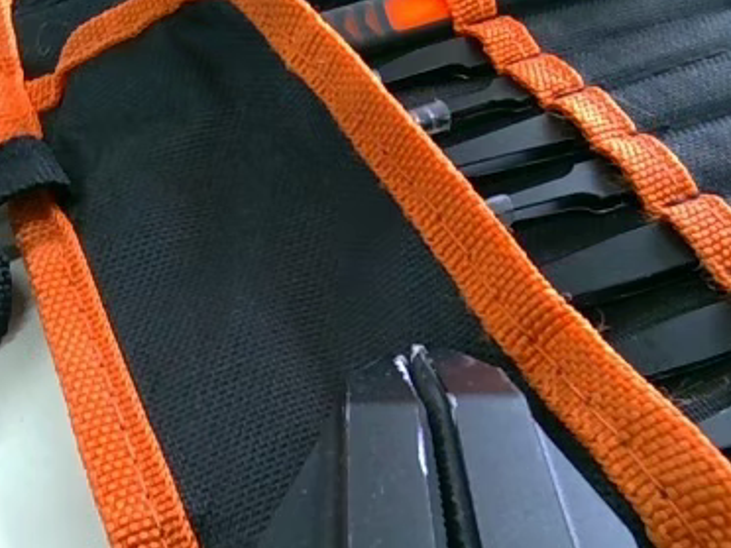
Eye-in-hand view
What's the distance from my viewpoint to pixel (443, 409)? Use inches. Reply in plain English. Roughly 2.9 inches.
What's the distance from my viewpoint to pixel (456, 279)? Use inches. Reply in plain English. Roughly 4.6 inches.
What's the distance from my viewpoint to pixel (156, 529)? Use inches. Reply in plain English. Roughly 3.7 inches.
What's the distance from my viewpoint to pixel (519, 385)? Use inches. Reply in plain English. Roughly 4.2 inches.
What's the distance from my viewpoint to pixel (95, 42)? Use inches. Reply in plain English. Roughly 6.1 inches.
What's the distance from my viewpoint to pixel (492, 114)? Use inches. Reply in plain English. Roughly 5.7 inches.
